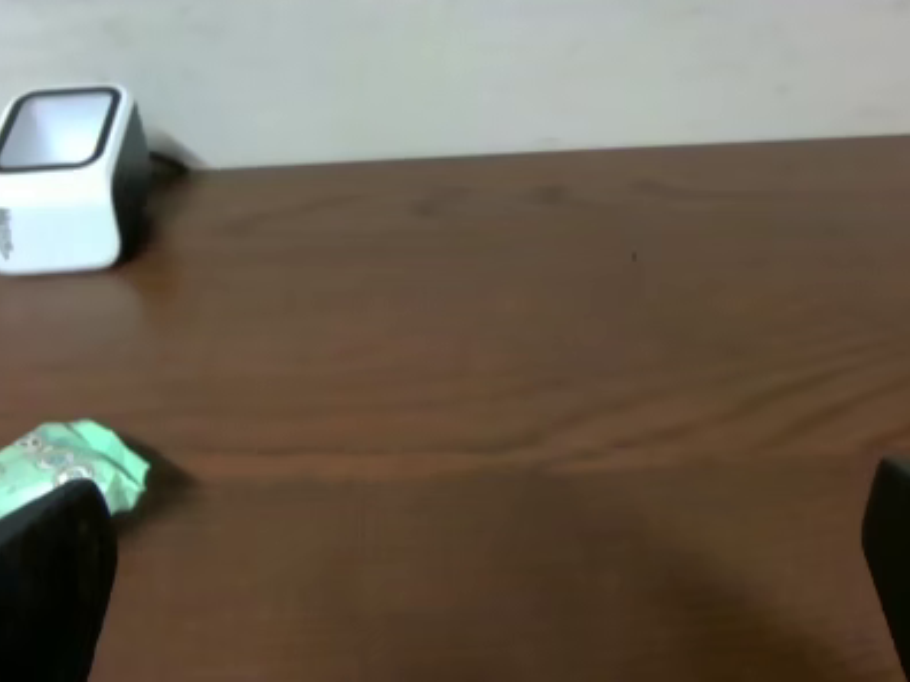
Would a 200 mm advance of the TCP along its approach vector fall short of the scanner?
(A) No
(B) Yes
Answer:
(B)
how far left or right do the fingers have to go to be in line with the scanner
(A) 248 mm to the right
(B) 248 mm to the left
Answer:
(B)
